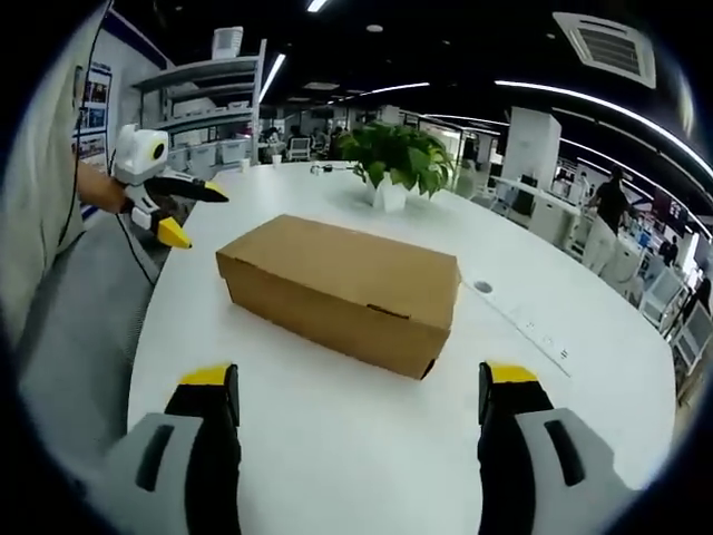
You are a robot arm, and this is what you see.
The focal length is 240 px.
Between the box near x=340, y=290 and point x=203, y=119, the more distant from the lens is point x=203, y=119.
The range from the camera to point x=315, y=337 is 27.2 centimetres.
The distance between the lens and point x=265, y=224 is 35.2 centimetres.
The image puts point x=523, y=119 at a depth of 356.7 centimetres.
